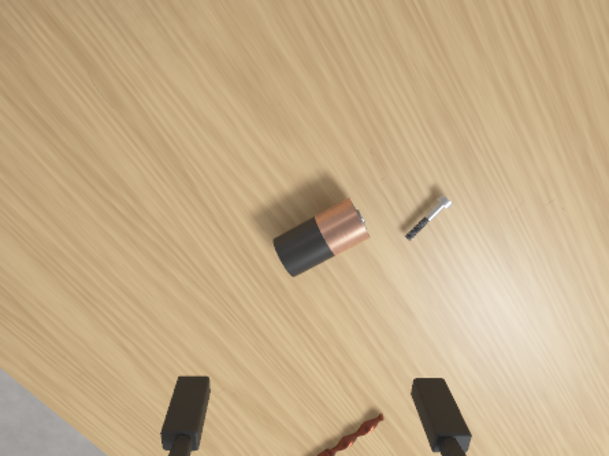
Q1. how far left right up down to get on the bolt located at column 430, row 215
Give it in inches.
A1. Right 3.0 inches, then up 0.2 inches

Q2. Does the direction the gripper faces take it within 1 inch of the battery located at column 320, row 237? Reply YES or NO.
A2. YES

Q3. Lateral shift needed to align the end effector with the drill bit located at column 331, row 452, in inches?
A3. Right 1.2 inches

Q4. what sideways move puts the gripper in line with the spot at pixel column 45, row 399, in inches?
A4. Left 7.2 inches

Q5. Could you tell me the side and height adjustment to line the gripper up with the spot at pixel column 237, row 169, in inches?
A5. Left 1.3 inches, then up 1.2 inches

Q6. Depth to the bolt located at column 430, row 215, please. Give it in inches.
A6. ~10.1 inches

Q7. How far must the end effector move forward until its tips are level with the battery located at column 320, row 237, in inches?
A7. ~4.7 inches

